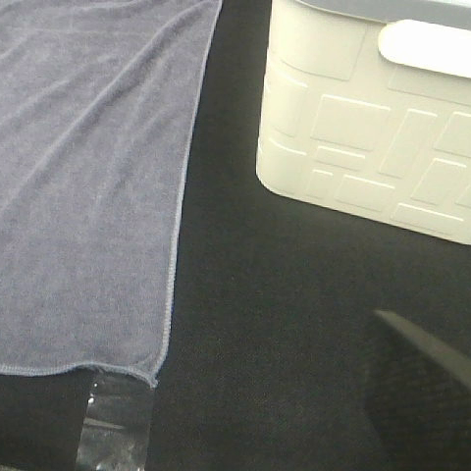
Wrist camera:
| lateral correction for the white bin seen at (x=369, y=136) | Right |
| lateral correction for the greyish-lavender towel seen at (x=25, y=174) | Left |
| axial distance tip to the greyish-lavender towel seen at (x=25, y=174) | 344 mm |
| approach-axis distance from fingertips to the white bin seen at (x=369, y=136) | 250 mm |
